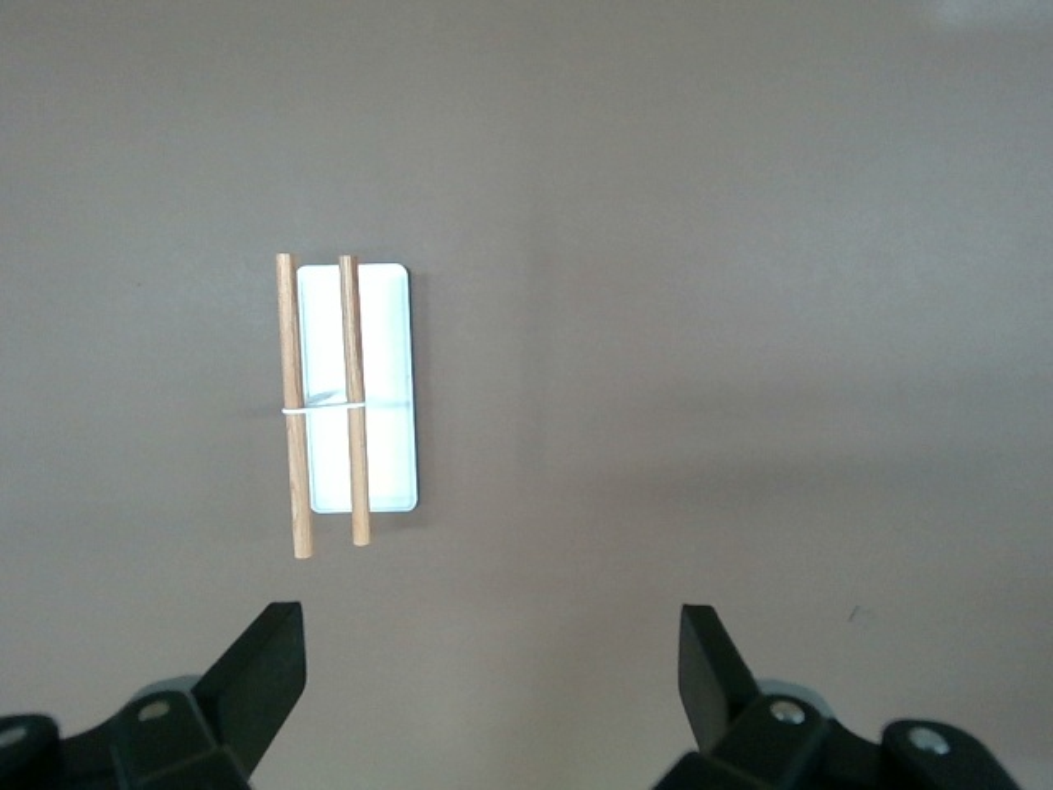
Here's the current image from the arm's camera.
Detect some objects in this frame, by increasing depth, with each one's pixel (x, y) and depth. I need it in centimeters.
wooden stick: [288, 302]; 49.0 cm
wooden stick: [347, 265]; 50.6 cm
white plastic tray: [384, 287]; 60.4 cm

